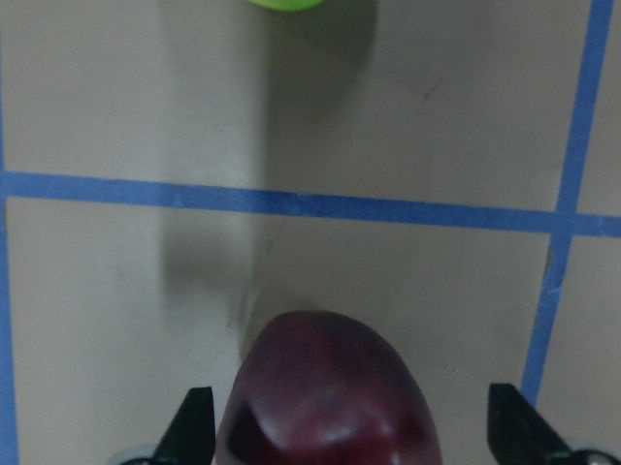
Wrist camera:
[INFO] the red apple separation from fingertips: 1.8 cm.
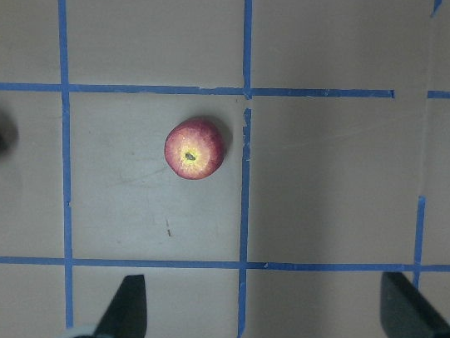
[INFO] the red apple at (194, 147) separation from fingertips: 30.1 cm.
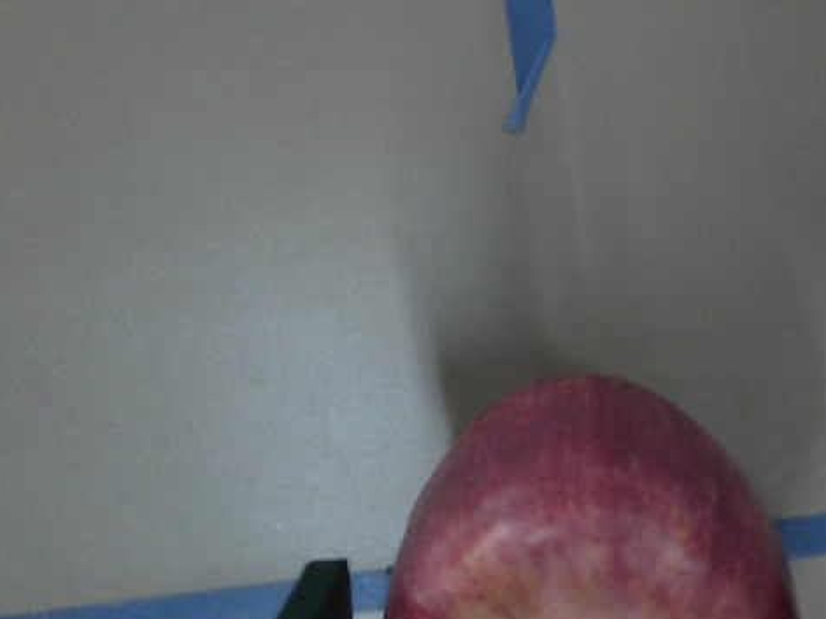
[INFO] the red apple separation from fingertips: 4.5 cm.
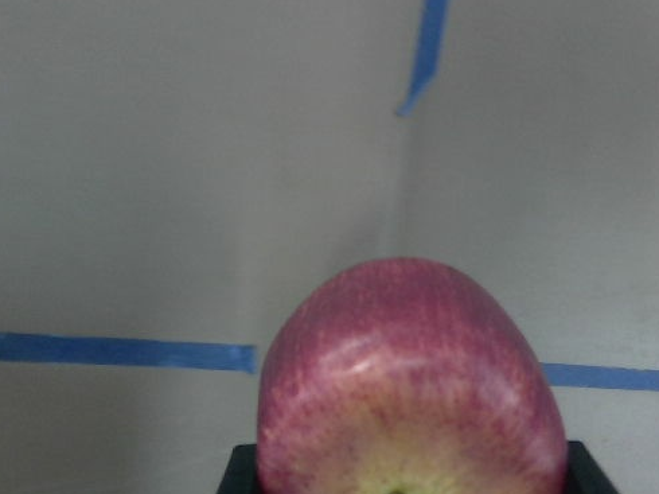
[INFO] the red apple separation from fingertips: 3.3 cm.
